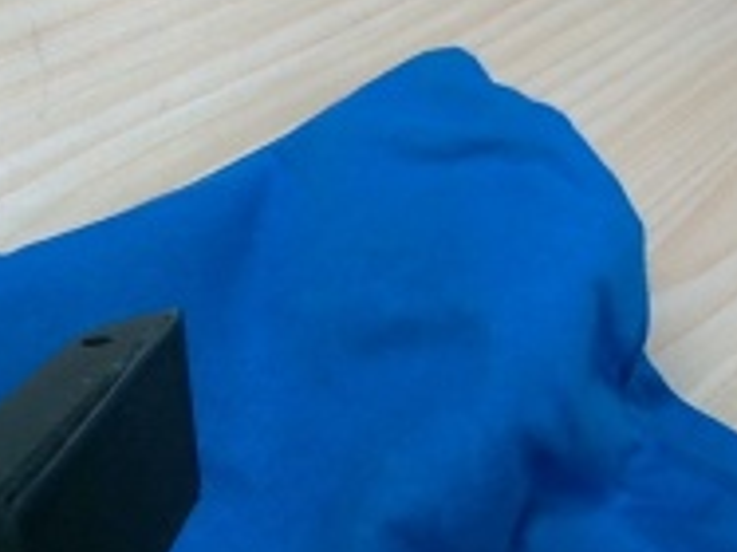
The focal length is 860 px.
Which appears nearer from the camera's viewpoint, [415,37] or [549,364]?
[549,364]

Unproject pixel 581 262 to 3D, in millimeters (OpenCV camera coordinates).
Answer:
(35, -2, 138)

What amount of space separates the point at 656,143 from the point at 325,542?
15.3 centimetres

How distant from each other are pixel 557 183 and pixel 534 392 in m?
0.040

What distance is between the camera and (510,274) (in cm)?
13.8

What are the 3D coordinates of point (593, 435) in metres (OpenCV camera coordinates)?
(0.037, 0.026, 0.137)

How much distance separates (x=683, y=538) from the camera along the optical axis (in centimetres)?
13.8

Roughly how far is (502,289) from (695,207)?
104 millimetres

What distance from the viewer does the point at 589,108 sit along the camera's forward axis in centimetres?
23.7

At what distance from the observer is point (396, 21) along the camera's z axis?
255 mm

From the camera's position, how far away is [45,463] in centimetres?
7.2

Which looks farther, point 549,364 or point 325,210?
point 325,210

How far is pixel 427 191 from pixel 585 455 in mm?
56

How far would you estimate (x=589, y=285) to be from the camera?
0.447 ft

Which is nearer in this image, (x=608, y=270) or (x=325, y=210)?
(x=608, y=270)

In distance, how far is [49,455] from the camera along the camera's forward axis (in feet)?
0.239

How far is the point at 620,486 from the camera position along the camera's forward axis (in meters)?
0.146
